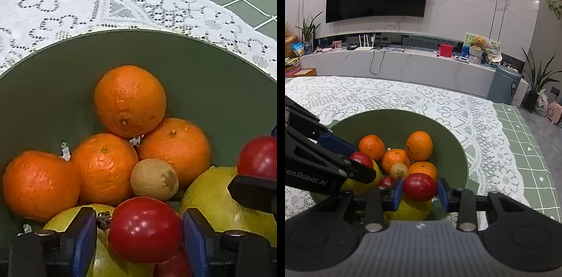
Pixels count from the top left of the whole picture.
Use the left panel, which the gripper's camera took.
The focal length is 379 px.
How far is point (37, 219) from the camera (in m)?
0.20
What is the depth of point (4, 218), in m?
0.20
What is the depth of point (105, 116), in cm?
22.7
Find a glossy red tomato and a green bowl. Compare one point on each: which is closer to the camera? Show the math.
Glossy red tomato: at (146, 229), depth ≈ 14.3 cm
Green bowl: at (223, 74), depth ≈ 23.8 cm
Depths: 14.3 < 23.8
Closer to the camera: glossy red tomato
